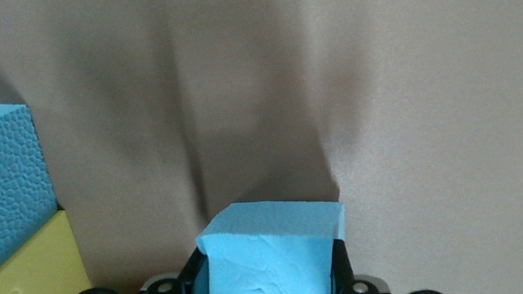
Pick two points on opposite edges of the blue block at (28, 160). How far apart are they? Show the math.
Physical span ≈ 6.1 cm
Endpoints: (28, 108), (28, 238)
Span in the image = 238 − 108 = 130 px
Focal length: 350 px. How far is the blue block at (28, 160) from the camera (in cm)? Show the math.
Distance = focal length × physical span / span in the image = 350 × 6.1 / 130 = 16.4 cm
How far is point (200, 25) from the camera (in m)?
0.153
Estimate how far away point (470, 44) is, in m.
0.159
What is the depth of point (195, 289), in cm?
12.4
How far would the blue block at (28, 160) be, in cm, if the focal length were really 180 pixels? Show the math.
Distance = focal length × physical span / span in the image = 180 × 6.1 / 130 = 8.4 cm
